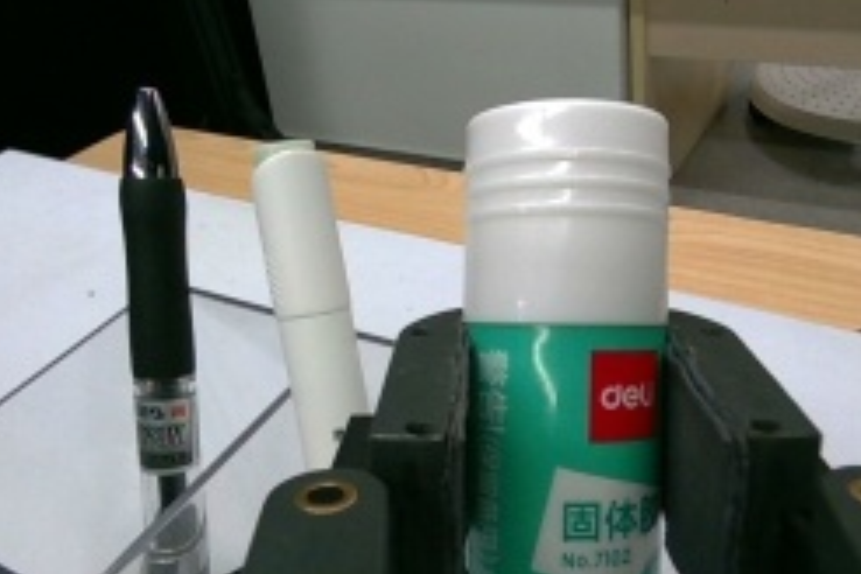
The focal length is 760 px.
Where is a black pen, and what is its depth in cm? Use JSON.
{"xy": [159, 341], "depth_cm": 14.3}
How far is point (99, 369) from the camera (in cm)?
14.5
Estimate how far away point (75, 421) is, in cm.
14.2
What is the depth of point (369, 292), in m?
0.327
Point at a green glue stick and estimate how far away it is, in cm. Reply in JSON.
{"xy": [565, 432], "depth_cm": 8.7}
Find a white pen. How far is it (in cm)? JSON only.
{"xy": [306, 316], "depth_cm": 12.0}
